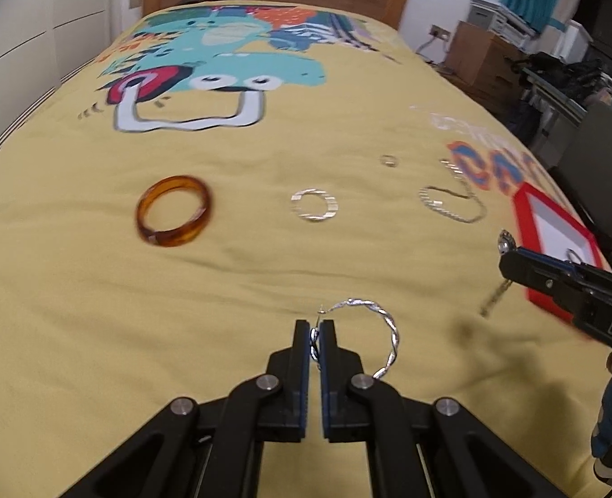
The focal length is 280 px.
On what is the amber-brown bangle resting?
The amber-brown bangle is resting on a yellow bedspread.
Depth reading at the spot at pixel (135, 226)? In millimetres, please. Digits only.
215
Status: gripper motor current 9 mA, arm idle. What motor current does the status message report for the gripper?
The status message reports a gripper motor current of 9 mA.
Estimate how far from the lens the yellow bedspread seen at (94, 312) is. In millimetres, please. Digits only.
166
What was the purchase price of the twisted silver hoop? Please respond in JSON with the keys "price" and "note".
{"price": null, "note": "The purchase price cannot be determined from the photo."}
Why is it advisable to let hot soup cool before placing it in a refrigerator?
Letting hot soup cool briefly prevents it from warming the other food stored in the refrigerator.
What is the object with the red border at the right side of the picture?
A red tray or box with a white interior
